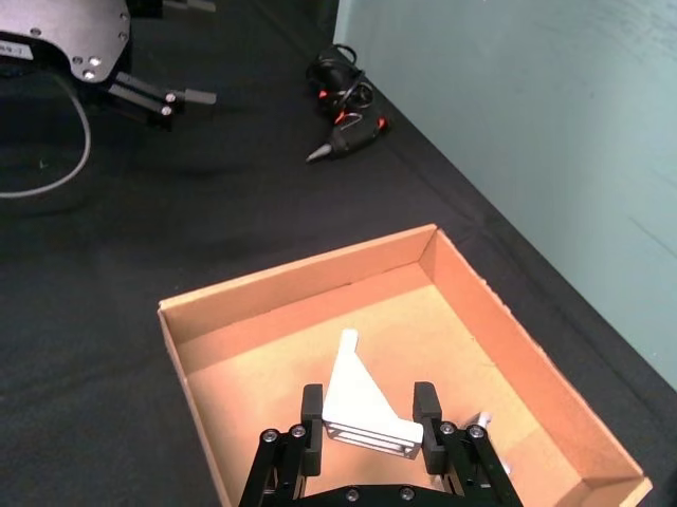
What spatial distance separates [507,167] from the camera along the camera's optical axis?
27.57 inches

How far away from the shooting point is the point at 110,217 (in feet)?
0.965

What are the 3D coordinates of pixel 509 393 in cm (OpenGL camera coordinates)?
(11.7, -9.5, -28.2)

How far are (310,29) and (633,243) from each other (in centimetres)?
53.1

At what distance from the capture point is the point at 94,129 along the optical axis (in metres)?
0.346

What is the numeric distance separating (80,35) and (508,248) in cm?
35.1

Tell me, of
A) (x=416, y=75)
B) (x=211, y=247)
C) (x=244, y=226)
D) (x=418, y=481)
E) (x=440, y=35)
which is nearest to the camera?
(x=418, y=481)

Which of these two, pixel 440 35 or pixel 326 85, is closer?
pixel 326 85

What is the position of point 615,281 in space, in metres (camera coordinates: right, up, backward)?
(0.399, -0.039, -0.595)

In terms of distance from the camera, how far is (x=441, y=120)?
0.799 meters

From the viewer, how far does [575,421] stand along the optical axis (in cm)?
25.1

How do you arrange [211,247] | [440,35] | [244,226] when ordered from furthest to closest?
[440,35]
[244,226]
[211,247]

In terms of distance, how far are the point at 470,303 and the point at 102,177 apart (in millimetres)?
291

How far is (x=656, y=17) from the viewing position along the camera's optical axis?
48.1 centimetres

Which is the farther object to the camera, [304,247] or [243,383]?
[304,247]

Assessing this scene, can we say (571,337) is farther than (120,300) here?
Yes

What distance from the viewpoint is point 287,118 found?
0.424 m

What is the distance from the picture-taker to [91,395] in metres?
0.218

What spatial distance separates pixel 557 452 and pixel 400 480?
11.2cm

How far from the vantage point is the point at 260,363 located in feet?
0.827

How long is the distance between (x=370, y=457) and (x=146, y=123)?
23.6cm

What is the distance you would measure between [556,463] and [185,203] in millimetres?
312

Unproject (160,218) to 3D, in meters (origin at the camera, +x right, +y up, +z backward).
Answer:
(-0.130, 0.027, -0.305)
